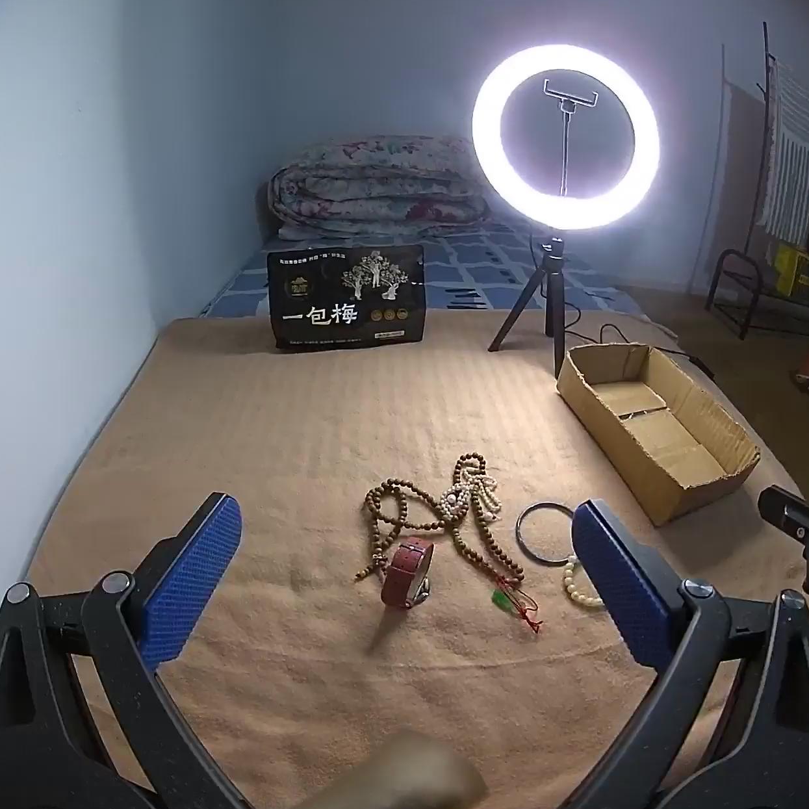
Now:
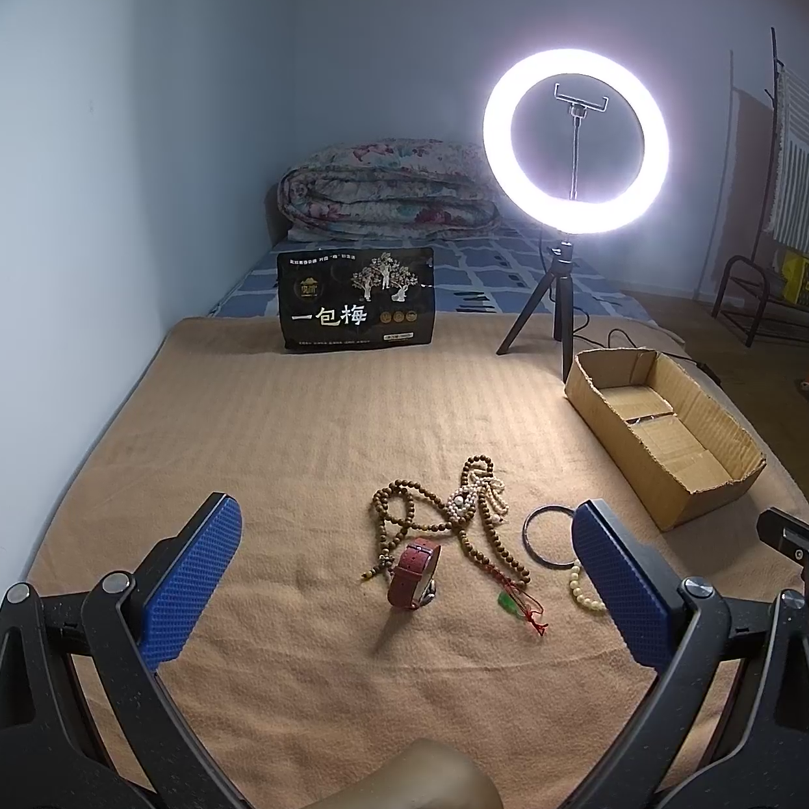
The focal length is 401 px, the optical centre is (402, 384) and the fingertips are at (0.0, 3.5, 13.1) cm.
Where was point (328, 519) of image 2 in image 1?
[321, 518]
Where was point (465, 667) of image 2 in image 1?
[461, 664]
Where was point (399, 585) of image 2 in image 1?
[392, 584]
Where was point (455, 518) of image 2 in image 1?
[448, 517]
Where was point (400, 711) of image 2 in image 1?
[397, 709]
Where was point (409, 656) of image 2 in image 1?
[405, 654]
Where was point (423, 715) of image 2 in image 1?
[420, 712]
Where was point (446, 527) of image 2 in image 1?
[439, 525]
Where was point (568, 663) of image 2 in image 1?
[564, 659]
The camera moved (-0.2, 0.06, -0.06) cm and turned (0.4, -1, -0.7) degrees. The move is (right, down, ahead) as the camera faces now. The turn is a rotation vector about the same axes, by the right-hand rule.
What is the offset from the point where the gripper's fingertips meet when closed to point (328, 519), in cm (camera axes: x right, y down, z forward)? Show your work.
Match in image 1: (321, 518)
Lens distortion: small
Corrected for the turn = (321, 518) rotated by (-0.4, 1, 0.7) degrees = (326, 520)
Disparity in x = 326 - 328 = -2 px, too small to triangulate
Estimated depth: about 35.7 cm
Right of the camera: about -6.9 cm
Down from the camera: about 12.7 cm
Offset = (right, down, depth) - fingertips = (-6.9, 12.7, 35.7) - (0.0, 3.5, 13.1) = (-6.9, 9.2, 22.6) cm
Would closing now pinch that exact spot? no
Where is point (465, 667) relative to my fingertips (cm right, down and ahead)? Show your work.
Match in image 1: (461, 664)
Lens distortion: too large to triangulate
Estimated depth: about 24.2 cm
Right of the camera: about 4.7 cm
Down from the camera: about 21.1 cm
Offset = (right, down, depth) - fingertips = (4.7, 21.1, 24.2) - (0.0, 3.5, 13.1) = (4.7, 17.6, 11.1) cm
Would closing now pinch that exact spot? no
